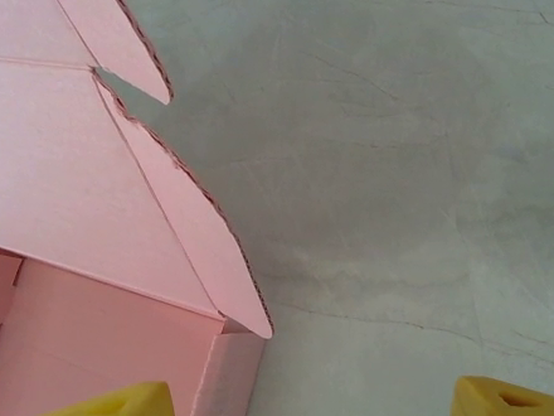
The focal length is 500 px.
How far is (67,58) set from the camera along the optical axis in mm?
108

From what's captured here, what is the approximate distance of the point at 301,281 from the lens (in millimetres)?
214

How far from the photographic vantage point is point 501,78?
0.665 feet

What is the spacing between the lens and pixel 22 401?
253mm

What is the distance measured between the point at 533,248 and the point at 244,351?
0.388ft

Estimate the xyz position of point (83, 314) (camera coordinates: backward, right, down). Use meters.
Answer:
(-0.251, -0.097, 0.053)

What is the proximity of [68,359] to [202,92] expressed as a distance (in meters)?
0.150

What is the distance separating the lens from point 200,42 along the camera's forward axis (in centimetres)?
26.4

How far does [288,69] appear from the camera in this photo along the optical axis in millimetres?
241

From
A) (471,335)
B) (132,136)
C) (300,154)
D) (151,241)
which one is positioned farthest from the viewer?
(300,154)

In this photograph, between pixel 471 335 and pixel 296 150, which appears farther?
pixel 296 150

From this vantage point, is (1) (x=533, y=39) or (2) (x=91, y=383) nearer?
(1) (x=533, y=39)

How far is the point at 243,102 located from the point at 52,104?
129 millimetres

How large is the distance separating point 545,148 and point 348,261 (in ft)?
0.299

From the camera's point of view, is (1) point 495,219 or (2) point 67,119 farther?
(1) point 495,219

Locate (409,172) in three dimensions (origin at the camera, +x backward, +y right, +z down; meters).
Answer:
(-0.208, 0.057, -0.015)

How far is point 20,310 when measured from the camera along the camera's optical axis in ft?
0.871

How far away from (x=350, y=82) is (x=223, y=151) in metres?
0.069

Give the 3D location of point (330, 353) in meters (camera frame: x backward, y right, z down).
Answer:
(-0.203, 0.022, 0.060)

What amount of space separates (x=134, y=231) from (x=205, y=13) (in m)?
0.153

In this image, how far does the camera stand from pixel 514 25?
20.6cm

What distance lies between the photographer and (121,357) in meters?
0.238

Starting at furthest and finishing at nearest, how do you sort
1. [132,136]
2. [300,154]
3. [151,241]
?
1. [300,154]
2. [151,241]
3. [132,136]
